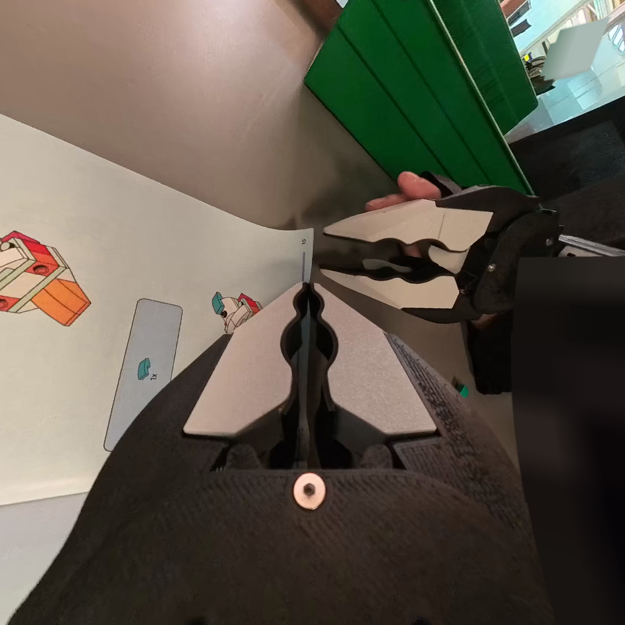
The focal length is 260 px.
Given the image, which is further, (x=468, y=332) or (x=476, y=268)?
(x=468, y=332)

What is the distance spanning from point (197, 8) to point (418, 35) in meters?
0.151

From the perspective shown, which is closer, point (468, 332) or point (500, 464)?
point (500, 464)

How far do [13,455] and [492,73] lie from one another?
0.538m

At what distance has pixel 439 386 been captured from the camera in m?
0.076

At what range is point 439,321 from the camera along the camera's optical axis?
194 millimetres

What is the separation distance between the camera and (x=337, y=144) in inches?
9.60

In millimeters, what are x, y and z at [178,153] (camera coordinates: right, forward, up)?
(-70, 138, 84)

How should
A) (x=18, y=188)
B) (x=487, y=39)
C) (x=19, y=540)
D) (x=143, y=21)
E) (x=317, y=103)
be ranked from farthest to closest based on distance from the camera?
(x=487, y=39)
(x=317, y=103)
(x=143, y=21)
(x=18, y=188)
(x=19, y=540)

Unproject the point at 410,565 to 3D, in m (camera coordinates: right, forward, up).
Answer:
(0.015, 0.041, -0.040)

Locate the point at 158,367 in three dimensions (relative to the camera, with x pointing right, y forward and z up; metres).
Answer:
(-0.059, 0.101, -0.021)

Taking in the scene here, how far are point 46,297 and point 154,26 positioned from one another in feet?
0.559

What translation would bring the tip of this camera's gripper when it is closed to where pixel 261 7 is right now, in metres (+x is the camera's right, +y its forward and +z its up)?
(-0.044, 0.074, 0.248)

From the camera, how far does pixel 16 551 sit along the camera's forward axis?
0.069 m

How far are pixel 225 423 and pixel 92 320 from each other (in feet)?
0.227

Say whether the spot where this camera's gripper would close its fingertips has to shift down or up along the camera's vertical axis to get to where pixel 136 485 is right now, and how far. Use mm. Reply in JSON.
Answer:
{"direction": "down", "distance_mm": 51}

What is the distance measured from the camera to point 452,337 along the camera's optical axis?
0.937 feet

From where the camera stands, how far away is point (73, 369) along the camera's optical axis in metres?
0.087

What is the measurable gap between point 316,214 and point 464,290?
121mm

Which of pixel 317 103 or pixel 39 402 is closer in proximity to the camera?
pixel 39 402

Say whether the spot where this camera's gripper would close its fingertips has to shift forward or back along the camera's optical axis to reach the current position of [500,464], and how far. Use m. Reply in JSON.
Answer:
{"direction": "back", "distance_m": 0.094}

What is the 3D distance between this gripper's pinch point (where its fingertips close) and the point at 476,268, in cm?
11.6

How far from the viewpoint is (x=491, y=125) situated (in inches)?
8.43

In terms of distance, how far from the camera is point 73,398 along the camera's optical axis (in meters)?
0.085

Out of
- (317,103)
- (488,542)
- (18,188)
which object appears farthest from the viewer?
(317,103)

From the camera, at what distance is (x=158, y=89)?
14.1 cm

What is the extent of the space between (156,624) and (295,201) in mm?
193
